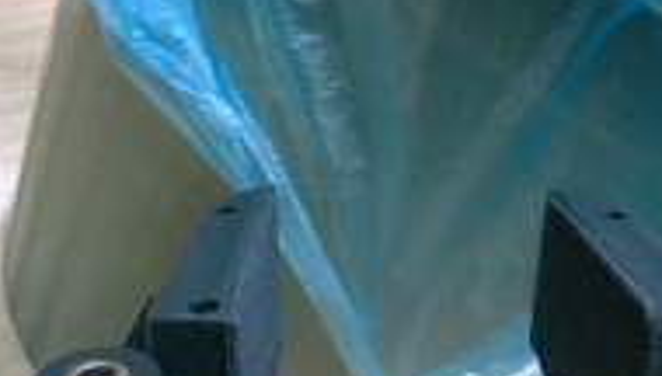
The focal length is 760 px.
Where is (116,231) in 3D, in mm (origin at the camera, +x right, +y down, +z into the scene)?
(-50, 10, 179)

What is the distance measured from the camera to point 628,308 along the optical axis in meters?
0.08

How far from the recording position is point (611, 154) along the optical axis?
12.2 centimetres

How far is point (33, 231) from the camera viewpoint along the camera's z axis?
205mm

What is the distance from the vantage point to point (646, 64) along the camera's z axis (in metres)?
0.12

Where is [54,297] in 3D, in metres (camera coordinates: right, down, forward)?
(-0.075, 0.030, 0.205)

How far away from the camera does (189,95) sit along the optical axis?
0.399ft

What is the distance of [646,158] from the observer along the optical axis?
4.87 inches

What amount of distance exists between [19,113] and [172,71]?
0.19m

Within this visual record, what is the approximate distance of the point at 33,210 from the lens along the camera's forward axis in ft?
0.67

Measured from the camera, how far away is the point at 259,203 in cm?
10.8

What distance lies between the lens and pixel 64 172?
18.5 centimetres

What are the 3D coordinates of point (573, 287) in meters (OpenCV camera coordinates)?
(0.029, 0.012, 0.091)
